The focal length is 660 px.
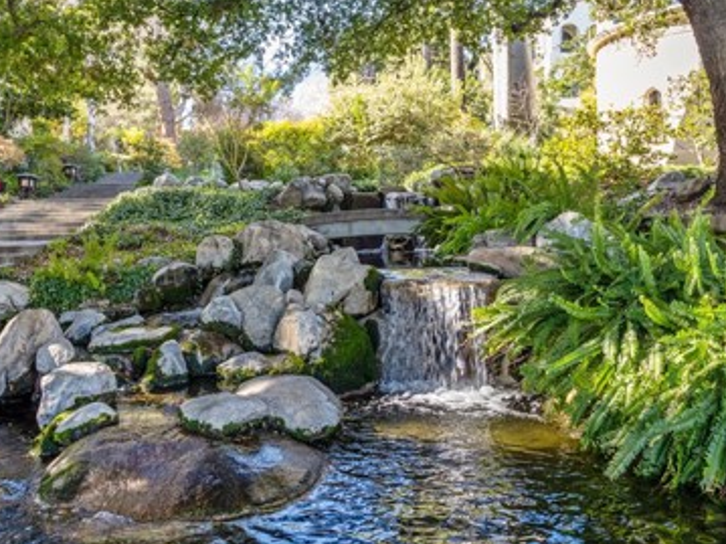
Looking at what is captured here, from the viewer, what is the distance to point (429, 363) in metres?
6.31

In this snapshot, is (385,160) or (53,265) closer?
(53,265)

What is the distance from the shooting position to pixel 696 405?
3.36 m

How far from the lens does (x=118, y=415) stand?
4.92 meters

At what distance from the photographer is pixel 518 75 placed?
1611cm

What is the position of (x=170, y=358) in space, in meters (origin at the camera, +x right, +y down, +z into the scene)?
(-1.71, 0.76, 6.08)

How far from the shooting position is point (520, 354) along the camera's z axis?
5.70m

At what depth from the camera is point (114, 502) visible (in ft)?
12.3

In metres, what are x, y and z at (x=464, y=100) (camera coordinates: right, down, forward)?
(3.07, -5.20, 19.62)

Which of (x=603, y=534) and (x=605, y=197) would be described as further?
(x=605, y=197)

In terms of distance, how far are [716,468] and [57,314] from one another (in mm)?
6609

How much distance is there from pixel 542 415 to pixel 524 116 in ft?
40.7

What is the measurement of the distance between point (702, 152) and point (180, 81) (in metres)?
9.37

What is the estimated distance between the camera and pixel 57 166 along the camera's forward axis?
1856cm

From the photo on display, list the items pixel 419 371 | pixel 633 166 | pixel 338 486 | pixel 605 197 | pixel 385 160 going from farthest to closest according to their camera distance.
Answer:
pixel 385 160 → pixel 633 166 → pixel 605 197 → pixel 419 371 → pixel 338 486

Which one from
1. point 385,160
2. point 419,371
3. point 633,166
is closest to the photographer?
point 419,371

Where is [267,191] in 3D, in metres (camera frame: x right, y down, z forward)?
(-1.63, -1.42, 11.53)

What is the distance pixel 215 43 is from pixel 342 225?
3.35m

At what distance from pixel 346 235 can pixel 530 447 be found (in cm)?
647

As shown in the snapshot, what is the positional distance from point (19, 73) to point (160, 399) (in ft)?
17.9

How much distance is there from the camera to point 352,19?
8984mm

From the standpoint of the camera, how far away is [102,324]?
6921 mm

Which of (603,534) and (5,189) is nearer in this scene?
(603,534)
